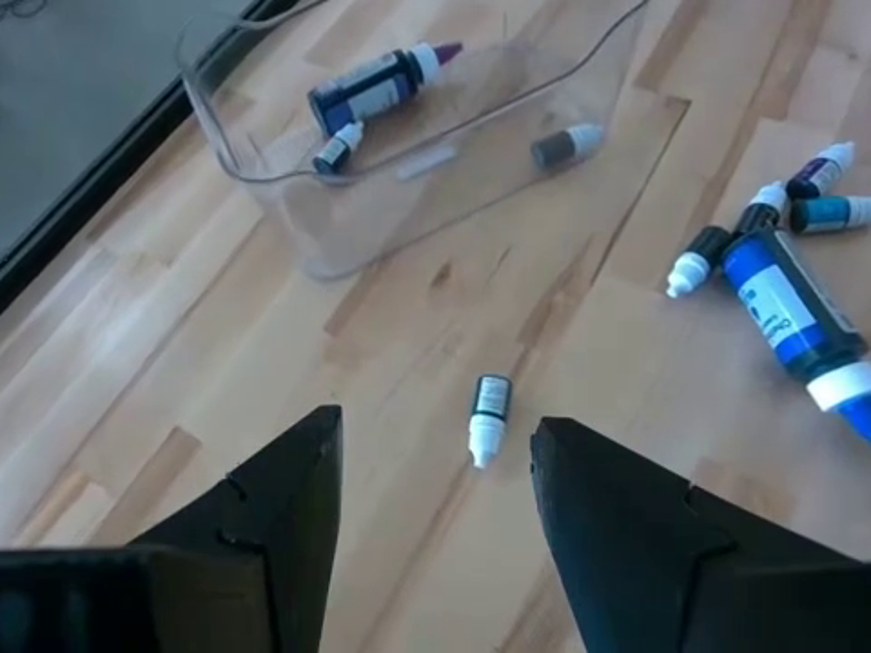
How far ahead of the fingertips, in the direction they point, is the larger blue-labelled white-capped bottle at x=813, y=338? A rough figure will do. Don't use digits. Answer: sixteen centimetres
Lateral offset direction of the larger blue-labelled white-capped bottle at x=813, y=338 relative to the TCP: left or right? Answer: right
